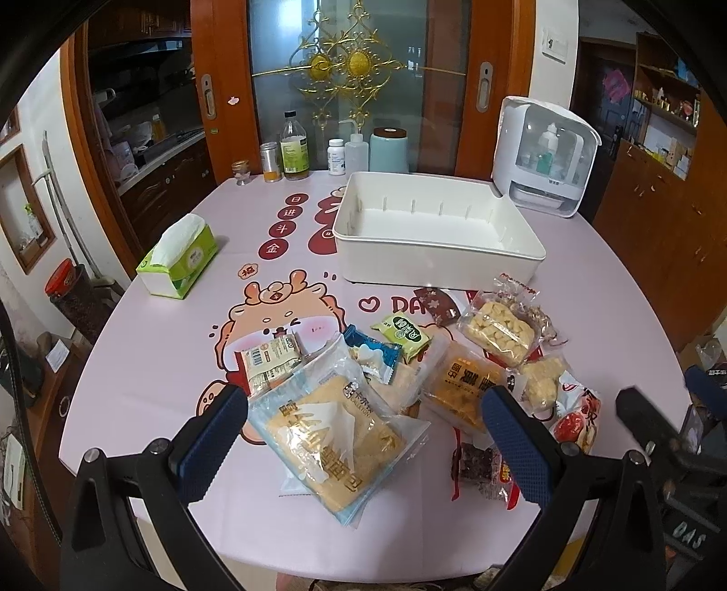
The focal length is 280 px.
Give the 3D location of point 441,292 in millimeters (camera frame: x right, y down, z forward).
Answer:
(114, -22, 387)

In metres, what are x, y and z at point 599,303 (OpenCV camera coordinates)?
(0.458, -0.009, 0.393)

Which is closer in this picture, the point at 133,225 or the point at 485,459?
the point at 485,459

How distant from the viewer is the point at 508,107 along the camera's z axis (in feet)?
1.65

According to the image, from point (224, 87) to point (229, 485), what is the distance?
0.92 meters

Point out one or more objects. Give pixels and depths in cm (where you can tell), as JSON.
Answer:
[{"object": "green tissue box", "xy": [183, 262], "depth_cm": 38.1}, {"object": "empty white bin", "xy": [436, 232], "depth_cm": 51.2}, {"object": "orange pastry pack", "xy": [463, 387], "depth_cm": 25.7}, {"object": "large clear bread bag", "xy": [333, 428]}, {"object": "white appliance", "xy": [546, 154], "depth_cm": 50.6}]

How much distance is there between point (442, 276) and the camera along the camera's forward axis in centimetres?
38.6

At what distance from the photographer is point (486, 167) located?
28.34 inches

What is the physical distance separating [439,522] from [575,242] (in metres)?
0.68

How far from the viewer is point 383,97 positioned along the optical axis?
60.8cm

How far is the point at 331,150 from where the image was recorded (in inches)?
25.91

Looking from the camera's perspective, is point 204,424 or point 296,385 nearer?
point 204,424

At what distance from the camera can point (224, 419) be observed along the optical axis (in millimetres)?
85

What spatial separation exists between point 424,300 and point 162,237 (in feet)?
1.40

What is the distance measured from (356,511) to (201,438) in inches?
7.88

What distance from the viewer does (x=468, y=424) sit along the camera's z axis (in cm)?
23.9

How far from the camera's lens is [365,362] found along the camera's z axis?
0.28m

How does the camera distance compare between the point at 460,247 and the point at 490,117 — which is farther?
the point at 490,117
